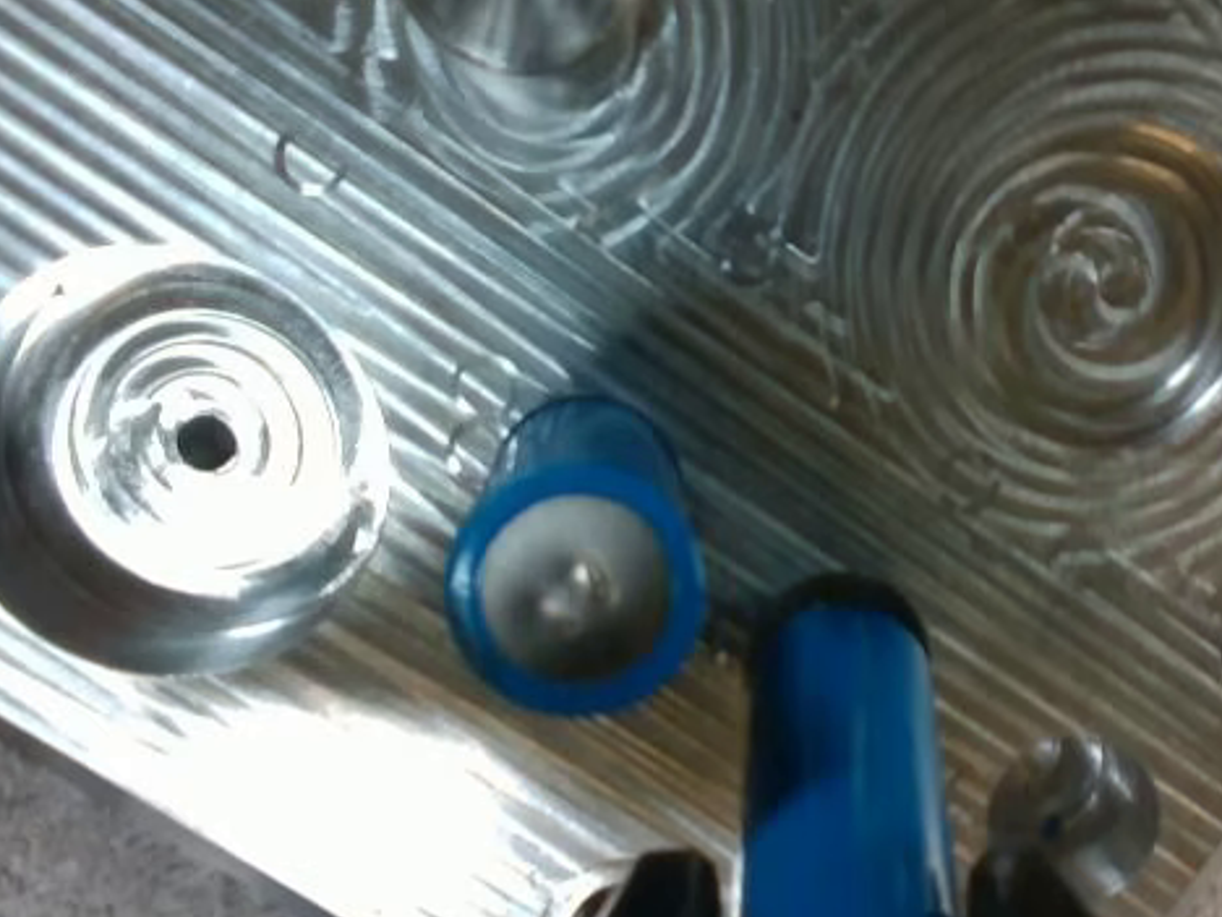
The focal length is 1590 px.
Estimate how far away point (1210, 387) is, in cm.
15.8
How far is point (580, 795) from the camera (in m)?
0.16
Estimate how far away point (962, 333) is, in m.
0.15
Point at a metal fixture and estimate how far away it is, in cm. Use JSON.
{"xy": [1077, 278], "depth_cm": 15.5}
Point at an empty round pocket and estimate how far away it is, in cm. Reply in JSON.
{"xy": [160, 448], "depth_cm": 15.0}
